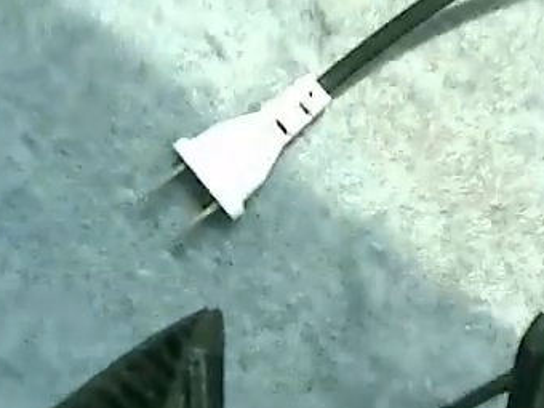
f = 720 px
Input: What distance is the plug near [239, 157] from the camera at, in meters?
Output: approx. 0.179 meters
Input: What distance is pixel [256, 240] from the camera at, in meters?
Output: approx. 0.187 meters
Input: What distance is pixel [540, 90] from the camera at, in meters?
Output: approx. 0.187 meters
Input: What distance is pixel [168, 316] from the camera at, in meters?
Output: approx. 0.188 meters
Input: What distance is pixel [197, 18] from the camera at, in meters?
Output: approx. 0.184 meters
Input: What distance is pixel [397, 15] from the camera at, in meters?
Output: approx. 0.184 meters
